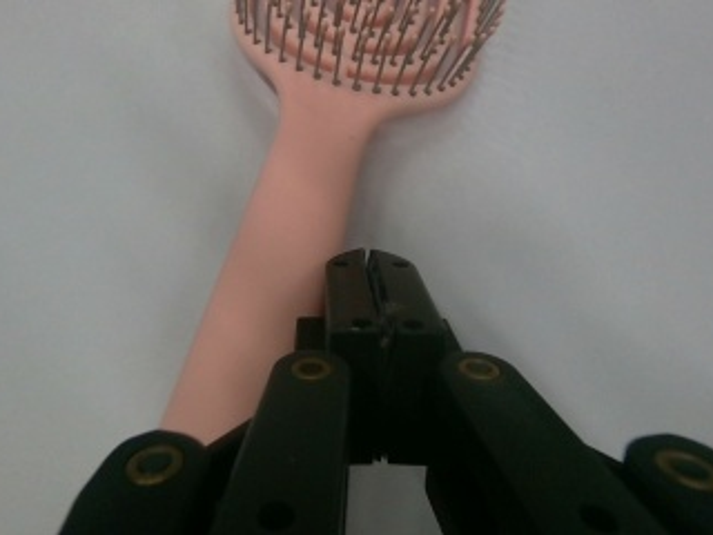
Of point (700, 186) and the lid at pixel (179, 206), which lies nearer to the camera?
no lid in this image
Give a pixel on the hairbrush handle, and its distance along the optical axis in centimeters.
(292, 244), 10 cm
